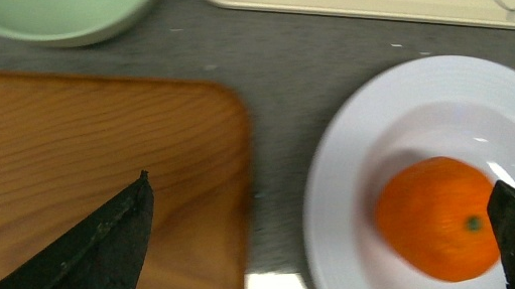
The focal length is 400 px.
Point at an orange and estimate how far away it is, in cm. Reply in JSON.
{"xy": [431, 215], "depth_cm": 21.3}
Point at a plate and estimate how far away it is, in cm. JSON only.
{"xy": [472, 110], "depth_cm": 28.1}
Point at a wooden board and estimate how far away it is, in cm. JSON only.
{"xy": [52, 145], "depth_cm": 24.3}
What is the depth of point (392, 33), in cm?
31.2
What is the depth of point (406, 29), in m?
0.315
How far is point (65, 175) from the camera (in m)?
0.240
